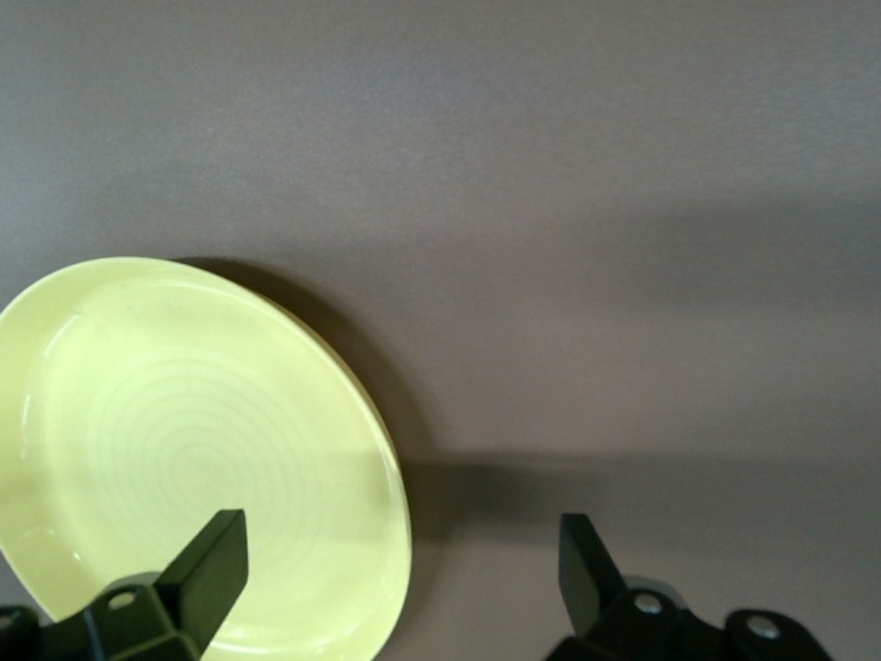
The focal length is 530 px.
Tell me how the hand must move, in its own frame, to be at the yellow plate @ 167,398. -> left 0.093 m, up 0.030 m, forward 0.041 m
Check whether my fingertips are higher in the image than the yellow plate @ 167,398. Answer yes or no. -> no
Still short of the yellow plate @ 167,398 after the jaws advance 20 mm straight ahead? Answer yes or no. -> yes
